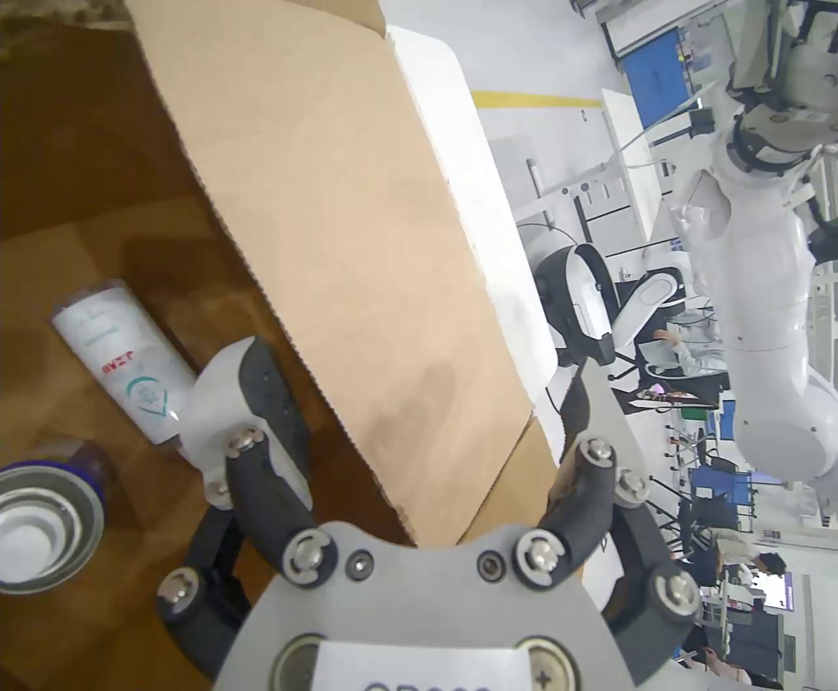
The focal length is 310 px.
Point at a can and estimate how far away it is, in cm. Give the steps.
Position in the image: (106, 327)
Edge pixels: (100, 384), (163, 334)
Size in the image = sqrt((163 - 100)**2 + (384 - 334)**2) = 80 px
Actual size ~ 4.0 cm
Distance = focal length * actual size / size in the image = 310 * 4.0 / 80 = 15.5 cm
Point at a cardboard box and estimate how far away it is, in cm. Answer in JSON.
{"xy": [301, 135], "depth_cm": 11.2}
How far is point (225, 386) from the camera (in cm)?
8.6
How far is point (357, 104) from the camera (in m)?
0.135
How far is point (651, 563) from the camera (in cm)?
6.7
